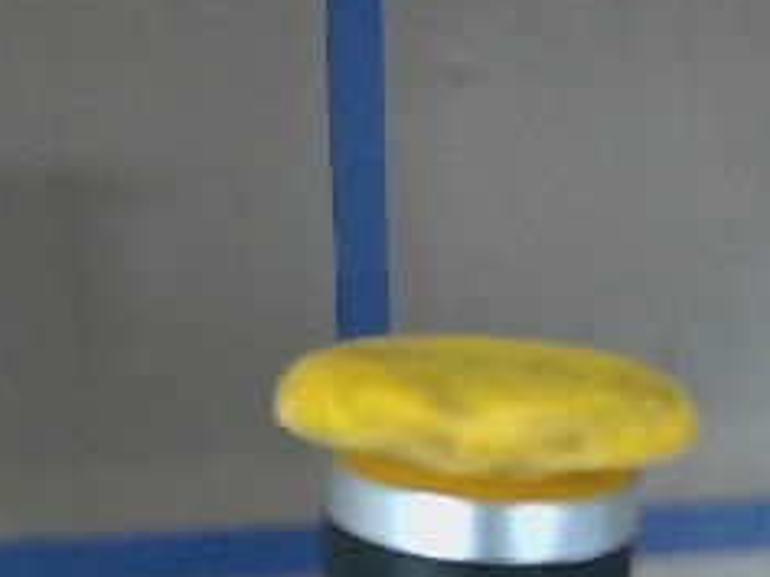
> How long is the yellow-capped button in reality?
0.042m
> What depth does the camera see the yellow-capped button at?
0.140m
